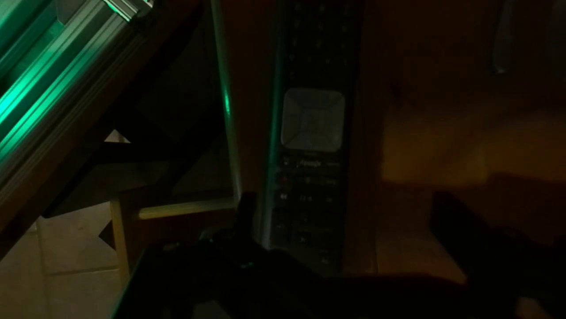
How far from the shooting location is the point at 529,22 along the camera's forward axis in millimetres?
207

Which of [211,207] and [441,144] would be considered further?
[211,207]

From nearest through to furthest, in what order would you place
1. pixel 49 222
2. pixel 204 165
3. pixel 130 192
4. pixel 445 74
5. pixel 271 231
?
1. pixel 271 231
2. pixel 445 74
3. pixel 130 192
4. pixel 204 165
5. pixel 49 222

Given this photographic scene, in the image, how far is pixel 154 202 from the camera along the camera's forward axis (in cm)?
36.0

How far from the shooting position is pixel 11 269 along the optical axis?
1.09 meters

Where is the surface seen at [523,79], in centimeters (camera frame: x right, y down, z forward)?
(15.4, -5.3, 21.0)

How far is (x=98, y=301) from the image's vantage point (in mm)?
1085

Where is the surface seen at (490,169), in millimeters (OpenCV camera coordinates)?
(136, 5, 214)

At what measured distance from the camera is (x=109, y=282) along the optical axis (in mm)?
1082

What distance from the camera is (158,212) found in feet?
1.10

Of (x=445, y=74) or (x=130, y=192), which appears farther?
(x=130, y=192)

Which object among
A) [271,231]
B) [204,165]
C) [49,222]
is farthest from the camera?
[49,222]

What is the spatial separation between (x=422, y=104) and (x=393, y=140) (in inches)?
1.15

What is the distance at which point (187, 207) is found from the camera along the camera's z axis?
1.108ft

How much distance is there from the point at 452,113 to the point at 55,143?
12.91 inches

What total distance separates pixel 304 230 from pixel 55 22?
0.28 m

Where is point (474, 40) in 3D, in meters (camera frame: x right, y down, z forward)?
(0.121, -0.077, 0.208)

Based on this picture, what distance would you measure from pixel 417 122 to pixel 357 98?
0.139 ft

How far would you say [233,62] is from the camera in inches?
8.13

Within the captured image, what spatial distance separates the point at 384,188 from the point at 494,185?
0.07 metres

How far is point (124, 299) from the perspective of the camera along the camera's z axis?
0.277ft
